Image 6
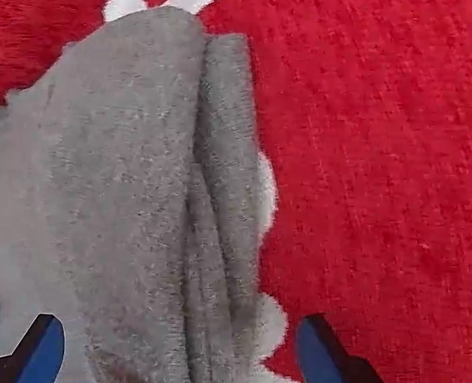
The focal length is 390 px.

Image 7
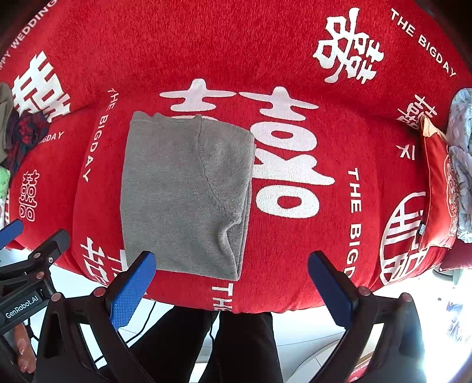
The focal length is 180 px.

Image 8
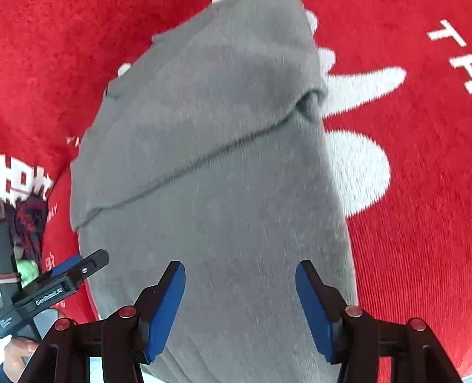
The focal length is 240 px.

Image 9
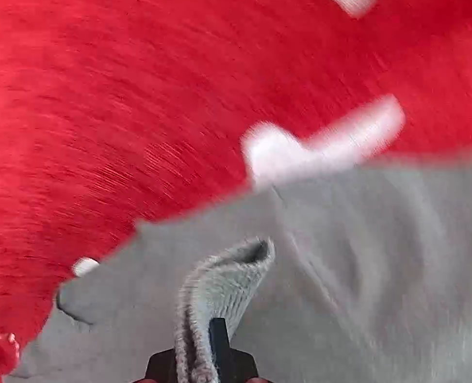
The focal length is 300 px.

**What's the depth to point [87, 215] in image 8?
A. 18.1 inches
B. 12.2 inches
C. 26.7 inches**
B

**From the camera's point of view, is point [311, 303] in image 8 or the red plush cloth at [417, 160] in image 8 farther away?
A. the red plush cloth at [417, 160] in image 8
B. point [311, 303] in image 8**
A

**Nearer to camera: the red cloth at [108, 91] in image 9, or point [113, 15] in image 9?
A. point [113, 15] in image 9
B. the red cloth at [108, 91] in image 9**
A

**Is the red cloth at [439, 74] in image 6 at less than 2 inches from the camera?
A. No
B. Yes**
A

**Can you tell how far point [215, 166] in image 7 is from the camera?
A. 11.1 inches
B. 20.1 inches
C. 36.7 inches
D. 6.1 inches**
A

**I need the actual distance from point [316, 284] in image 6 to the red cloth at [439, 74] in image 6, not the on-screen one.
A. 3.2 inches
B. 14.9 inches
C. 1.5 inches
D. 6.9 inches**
A

